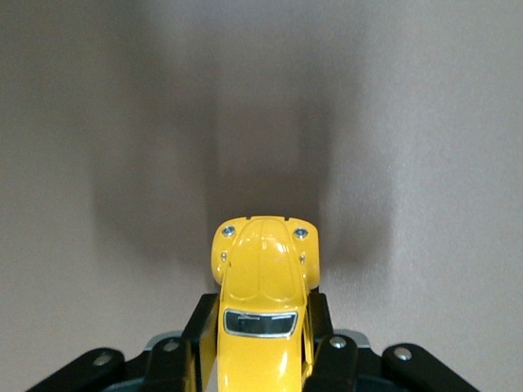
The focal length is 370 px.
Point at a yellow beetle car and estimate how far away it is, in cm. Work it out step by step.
Location: (263, 256)
Edge pixels: (219, 309), (305, 309)
Apparent size = 305 - 219 = 86 px
Real size ~ 3.1 cm
Distance = focal length * real size / apparent size = 370 * 3.1 / 86 = 13.3 cm
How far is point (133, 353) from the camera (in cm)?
18.1
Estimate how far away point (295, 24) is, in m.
0.157
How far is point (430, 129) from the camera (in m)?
0.160
